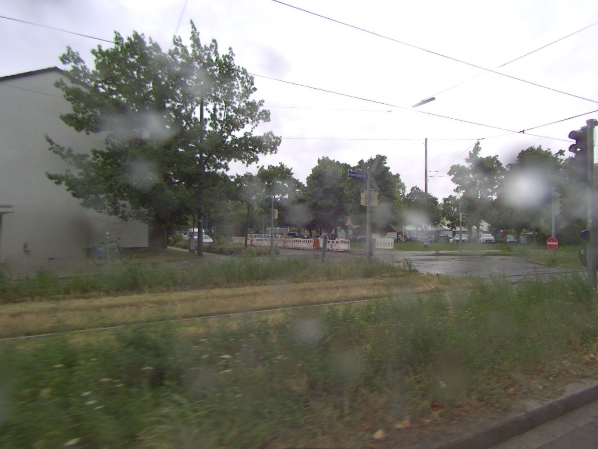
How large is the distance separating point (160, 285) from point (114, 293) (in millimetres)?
1073

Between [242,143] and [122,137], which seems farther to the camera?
[242,143]

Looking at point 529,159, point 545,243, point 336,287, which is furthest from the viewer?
point 529,159

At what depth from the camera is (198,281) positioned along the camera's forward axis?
411 inches

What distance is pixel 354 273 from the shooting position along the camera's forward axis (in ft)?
41.2

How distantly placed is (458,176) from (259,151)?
68.2 ft

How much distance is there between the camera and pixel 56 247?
20.2 meters

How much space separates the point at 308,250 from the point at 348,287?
4983 millimetres

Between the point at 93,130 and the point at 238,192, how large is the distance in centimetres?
993

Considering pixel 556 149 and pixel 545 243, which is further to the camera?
pixel 556 149

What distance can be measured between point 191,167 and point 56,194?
1218 centimetres

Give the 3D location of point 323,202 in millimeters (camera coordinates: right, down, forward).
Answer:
(2739, -2379, 41491)

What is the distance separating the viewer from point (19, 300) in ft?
26.3

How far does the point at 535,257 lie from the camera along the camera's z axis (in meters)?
18.9

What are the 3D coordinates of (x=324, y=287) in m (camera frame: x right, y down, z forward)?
(0.65, 1.49, 9.04)

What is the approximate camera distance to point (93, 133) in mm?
26020

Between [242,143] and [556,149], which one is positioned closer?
[242,143]

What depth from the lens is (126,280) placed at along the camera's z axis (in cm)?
967

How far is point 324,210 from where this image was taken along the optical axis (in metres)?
44.2

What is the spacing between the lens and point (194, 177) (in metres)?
20.5

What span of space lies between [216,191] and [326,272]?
9945mm

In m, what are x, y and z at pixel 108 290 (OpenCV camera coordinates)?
(-4.63, 1.56, 9.16)

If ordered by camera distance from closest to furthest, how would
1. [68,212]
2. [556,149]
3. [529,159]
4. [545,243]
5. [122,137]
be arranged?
1. [545,243]
2. [68,212]
3. [122,137]
4. [529,159]
5. [556,149]
